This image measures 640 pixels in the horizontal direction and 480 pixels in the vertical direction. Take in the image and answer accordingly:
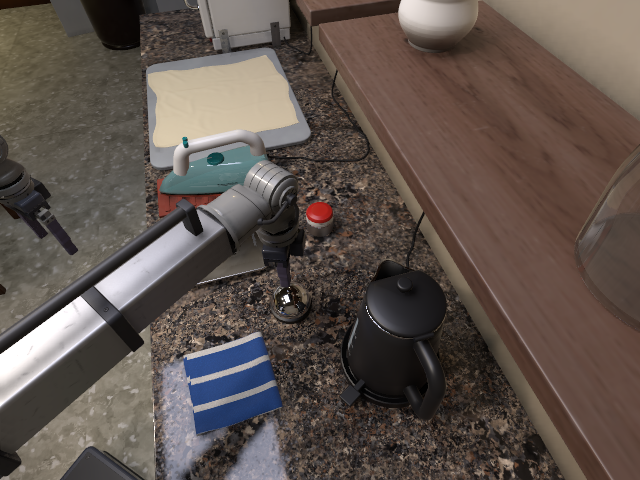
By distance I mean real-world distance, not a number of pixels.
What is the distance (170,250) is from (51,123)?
9.631ft

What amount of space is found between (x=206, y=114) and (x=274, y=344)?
0.77 m

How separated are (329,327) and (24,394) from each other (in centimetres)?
52.5

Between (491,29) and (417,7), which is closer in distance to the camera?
(417,7)

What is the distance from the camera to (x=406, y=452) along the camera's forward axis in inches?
26.40

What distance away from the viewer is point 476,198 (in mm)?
335

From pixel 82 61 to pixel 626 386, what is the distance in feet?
13.11

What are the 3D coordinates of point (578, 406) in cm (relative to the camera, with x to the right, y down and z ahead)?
(14.6, 9.4, 23.2)

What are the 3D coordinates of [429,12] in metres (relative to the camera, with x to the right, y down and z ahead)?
(0.117, -0.243, 0.439)

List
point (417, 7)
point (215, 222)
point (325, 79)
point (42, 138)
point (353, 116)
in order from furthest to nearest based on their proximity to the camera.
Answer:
point (42, 138), point (325, 79), point (353, 116), point (215, 222), point (417, 7)

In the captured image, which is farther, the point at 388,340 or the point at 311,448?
the point at 311,448

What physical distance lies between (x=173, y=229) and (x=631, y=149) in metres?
0.48

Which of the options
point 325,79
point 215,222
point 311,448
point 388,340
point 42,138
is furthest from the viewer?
point 42,138

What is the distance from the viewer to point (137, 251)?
432mm

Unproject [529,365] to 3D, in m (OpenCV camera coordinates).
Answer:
(0.130, 0.078, 0.255)

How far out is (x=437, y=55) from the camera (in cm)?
48.0

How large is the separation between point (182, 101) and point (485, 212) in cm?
117.4

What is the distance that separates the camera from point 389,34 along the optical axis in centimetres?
51.4

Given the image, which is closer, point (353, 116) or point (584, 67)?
point (584, 67)

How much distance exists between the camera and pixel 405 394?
0.67m

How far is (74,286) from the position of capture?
398 mm

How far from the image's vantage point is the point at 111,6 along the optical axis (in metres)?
3.12

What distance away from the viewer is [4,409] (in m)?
0.36
